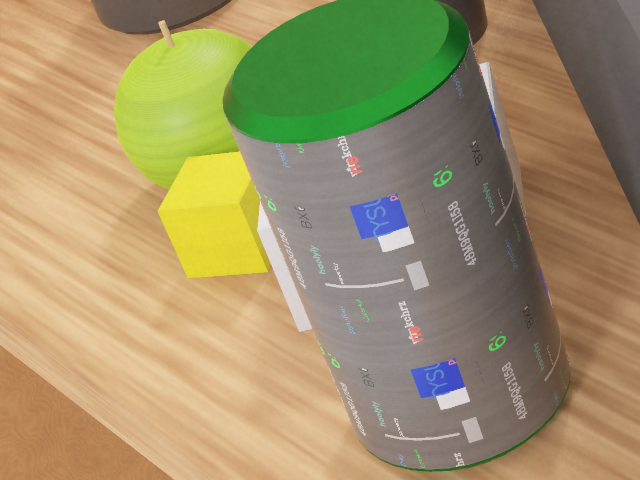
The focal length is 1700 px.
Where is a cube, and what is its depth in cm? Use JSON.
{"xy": [215, 218], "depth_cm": 57.6}
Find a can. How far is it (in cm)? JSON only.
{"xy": [402, 228], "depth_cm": 42.6}
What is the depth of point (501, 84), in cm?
63.7
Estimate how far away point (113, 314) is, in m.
0.595
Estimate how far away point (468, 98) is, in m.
0.424
